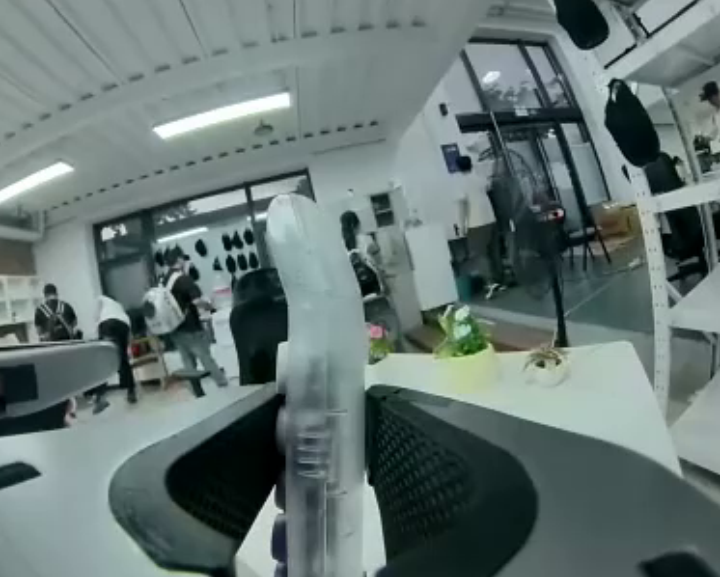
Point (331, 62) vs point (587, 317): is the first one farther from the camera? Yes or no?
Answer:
yes
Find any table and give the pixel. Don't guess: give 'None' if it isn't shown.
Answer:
(556, 394)
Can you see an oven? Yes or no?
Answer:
no
